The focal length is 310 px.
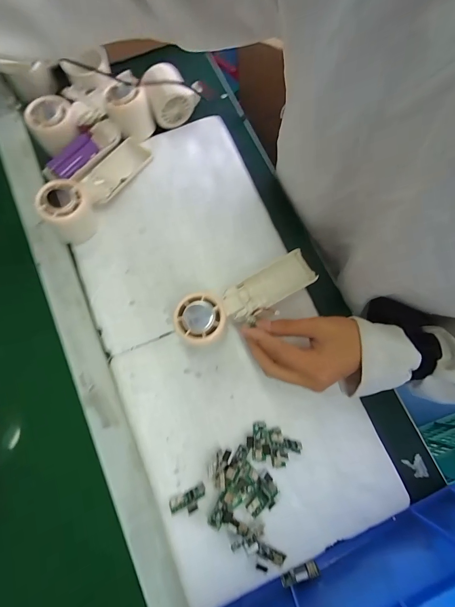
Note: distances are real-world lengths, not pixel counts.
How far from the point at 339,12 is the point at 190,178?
269 millimetres

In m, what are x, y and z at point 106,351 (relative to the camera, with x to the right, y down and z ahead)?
(-0.144, 0.057, 0.369)

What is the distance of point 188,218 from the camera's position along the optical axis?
0.41 metres

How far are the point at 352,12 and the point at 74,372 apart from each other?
15.75 inches

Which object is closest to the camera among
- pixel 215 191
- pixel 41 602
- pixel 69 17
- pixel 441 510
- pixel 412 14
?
pixel 412 14

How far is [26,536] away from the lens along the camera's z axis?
55.3 centimetres

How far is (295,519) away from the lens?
0.32 meters

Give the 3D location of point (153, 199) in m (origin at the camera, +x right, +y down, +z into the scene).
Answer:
(-0.097, -0.137, 0.409)

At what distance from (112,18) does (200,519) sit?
1.577 feet

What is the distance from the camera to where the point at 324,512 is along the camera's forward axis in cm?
32.5

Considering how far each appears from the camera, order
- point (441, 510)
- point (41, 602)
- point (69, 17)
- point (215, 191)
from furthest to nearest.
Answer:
point (41, 602) > point (215, 191) > point (441, 510) > point (69, 17)

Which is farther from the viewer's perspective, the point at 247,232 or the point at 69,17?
the point at 247,232

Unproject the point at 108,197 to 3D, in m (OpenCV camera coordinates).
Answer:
(-0.150, -0.134, 0.393)

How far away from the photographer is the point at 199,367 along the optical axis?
36.0 cm

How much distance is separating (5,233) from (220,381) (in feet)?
1.44

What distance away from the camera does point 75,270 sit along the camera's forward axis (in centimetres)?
39.0

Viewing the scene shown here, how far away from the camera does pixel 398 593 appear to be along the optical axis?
24.0cm

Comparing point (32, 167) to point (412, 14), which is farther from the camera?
point (32, 167)

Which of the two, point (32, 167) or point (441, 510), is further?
point (32, 167)

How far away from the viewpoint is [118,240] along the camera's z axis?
395 millimetres

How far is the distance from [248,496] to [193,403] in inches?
4.34

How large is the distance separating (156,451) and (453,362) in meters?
0.33

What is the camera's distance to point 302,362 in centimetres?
30.4
